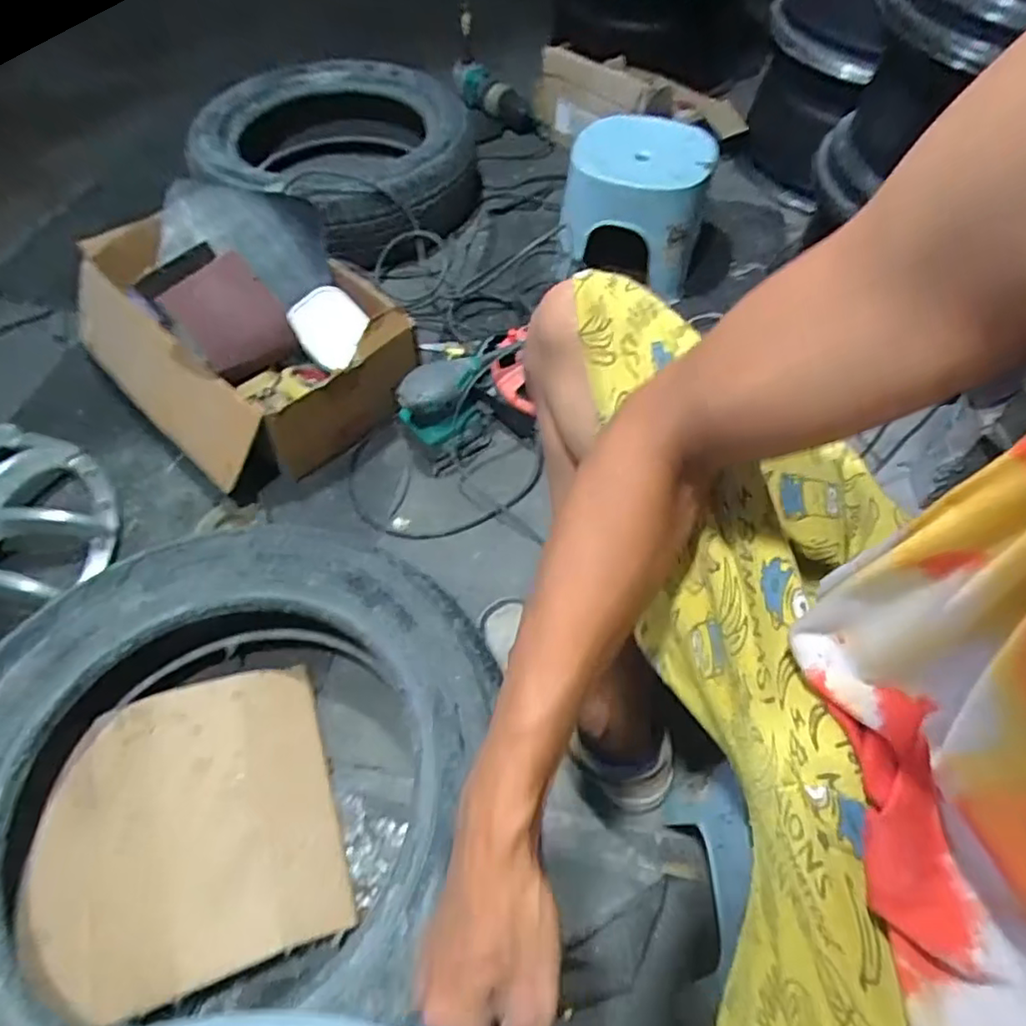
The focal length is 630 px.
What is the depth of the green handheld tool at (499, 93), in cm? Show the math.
Edges: (453, 68), (535, 130)
Physical size parallel to the image plane ≈ 22.3 cm
Size in the image = √((535 - 453)² + (130 - 68)²) = 103 px
Depth = focal length × physical size / size in the image = 630 × 22.3 / 103 = 136.4 cm
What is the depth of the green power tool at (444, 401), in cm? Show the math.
Edges: (439, 359), (439, 446)
Physical size parallel to the image plane ≈ 12.2 cm
Size in the image = 446 - 359 = 87 px
Depth = focal length × physical size / size in the image = 630 × 12.2 / 87 = 88.3 cm
